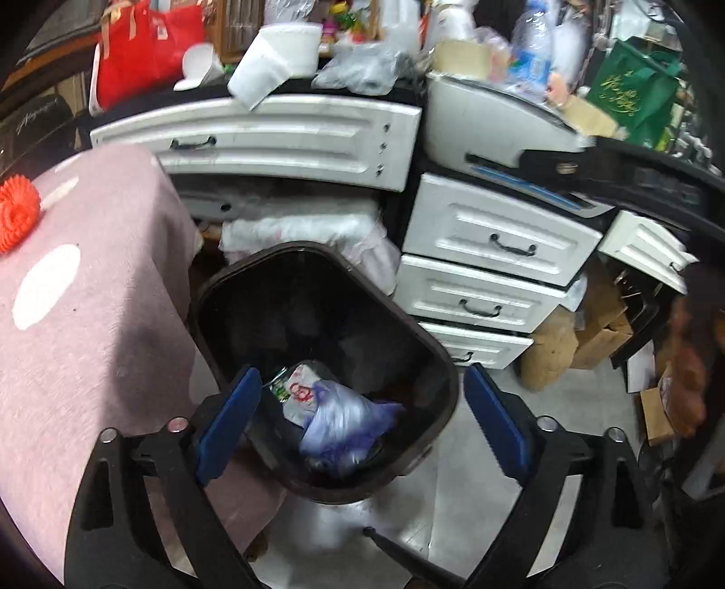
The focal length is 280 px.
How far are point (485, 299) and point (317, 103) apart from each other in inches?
20.38

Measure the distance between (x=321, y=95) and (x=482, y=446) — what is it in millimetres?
934

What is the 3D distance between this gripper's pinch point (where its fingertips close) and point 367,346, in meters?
0.267

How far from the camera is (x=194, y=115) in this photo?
34.2 cm

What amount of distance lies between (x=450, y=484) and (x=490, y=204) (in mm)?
708

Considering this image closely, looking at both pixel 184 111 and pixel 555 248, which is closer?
pixel 184 111

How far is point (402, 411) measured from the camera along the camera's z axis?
37.7cm

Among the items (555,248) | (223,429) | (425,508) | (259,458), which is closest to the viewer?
(223,429)

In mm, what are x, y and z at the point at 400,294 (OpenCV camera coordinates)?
(80, 3, 614)

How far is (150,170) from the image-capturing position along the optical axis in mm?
163

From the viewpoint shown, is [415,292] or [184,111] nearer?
[184,111]

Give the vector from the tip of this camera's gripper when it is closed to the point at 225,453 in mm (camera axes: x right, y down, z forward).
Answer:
(-45, 18, -58)

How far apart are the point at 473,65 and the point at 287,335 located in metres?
0.561

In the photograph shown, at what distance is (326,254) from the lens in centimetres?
35.8

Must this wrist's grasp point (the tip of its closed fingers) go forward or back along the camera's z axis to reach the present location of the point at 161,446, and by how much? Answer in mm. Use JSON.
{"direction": "back", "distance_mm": 75}

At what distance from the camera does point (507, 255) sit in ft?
1.678

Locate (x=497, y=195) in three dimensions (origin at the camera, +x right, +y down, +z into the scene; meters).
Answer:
(0.231, -0.169, 0.422)

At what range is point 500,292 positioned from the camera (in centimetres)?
56.9

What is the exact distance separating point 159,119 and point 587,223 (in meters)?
0.865

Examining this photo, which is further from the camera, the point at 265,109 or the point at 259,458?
the point at 265,109

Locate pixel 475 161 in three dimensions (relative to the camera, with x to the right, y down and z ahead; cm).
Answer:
(17.3, -20.6, 37.6)

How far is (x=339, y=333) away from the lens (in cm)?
44.0

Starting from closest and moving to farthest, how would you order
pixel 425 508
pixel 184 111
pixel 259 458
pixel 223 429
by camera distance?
pixel 223 429, pixel 259 458, pixel 184 111, pixel 425 508

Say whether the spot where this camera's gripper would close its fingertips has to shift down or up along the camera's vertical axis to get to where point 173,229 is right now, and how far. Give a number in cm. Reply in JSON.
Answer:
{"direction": "up", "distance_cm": 8.0}

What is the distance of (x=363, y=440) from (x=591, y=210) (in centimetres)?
56.3

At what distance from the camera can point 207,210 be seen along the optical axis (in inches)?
22.98

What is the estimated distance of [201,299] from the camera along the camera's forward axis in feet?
0.939
